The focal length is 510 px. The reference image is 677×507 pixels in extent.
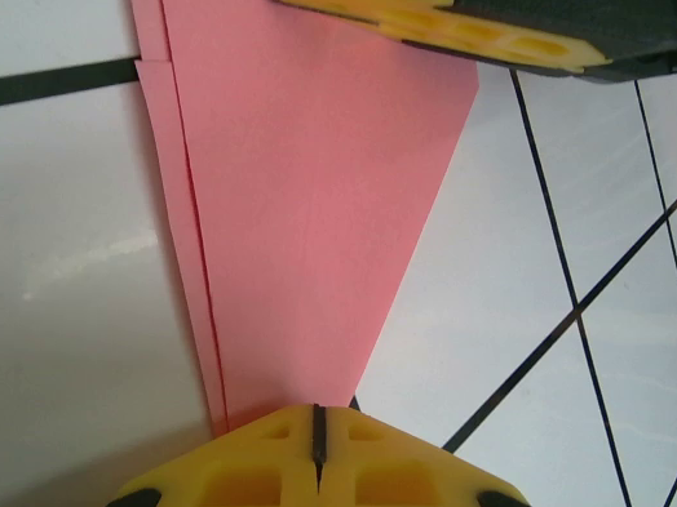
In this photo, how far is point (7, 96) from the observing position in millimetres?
69

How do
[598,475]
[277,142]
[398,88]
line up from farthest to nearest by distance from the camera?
[598,475], [398,88], [277,142]

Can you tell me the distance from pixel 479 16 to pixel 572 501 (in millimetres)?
150

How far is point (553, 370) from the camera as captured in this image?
161 millimetres

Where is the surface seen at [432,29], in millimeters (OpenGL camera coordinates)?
(18, 43, -98)

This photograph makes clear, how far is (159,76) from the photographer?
0.084 meters

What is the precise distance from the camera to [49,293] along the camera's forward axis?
7.1 centimetres

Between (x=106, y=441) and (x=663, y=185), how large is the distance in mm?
251

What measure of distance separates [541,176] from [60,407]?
0.148m

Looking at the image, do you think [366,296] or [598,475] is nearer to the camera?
[366,296]

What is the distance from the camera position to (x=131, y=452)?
0.077 metres

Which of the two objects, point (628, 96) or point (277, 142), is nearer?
point (277, 142)

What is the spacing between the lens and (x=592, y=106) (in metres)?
0.193

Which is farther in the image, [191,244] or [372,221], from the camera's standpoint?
[372,221]

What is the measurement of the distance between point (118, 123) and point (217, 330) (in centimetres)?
3.8

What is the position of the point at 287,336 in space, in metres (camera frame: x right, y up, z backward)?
(-0.010, -0.016, -0.097)

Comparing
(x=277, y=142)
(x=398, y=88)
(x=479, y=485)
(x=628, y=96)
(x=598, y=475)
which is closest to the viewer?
(x=479, y=485)

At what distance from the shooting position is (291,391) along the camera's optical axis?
0.096m

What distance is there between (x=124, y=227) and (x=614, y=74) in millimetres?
100

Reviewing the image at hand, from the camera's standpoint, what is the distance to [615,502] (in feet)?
0.597

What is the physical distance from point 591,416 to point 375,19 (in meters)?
0.147

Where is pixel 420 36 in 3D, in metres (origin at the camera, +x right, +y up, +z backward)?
(0.018, 0.047, -0.111)

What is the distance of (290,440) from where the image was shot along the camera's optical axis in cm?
7.8
